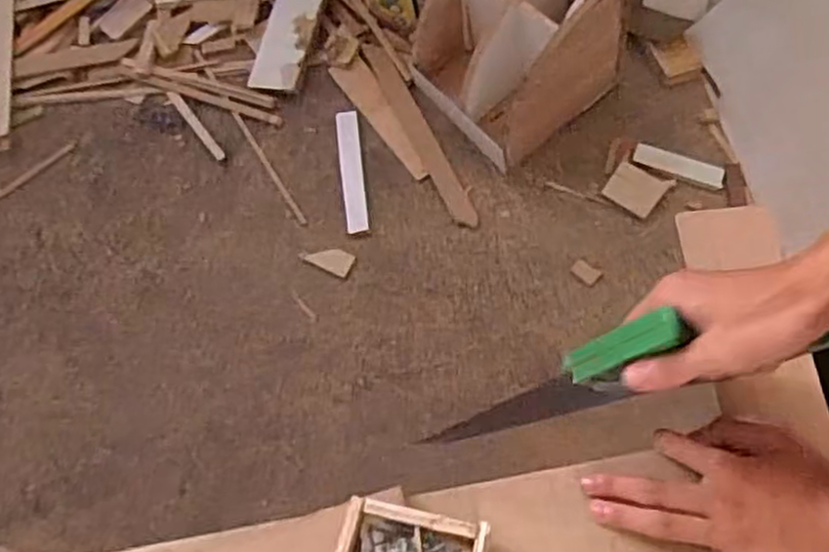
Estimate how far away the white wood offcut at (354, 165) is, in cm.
147.7
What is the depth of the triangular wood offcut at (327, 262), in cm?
142.3
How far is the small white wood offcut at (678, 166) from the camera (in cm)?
145.0
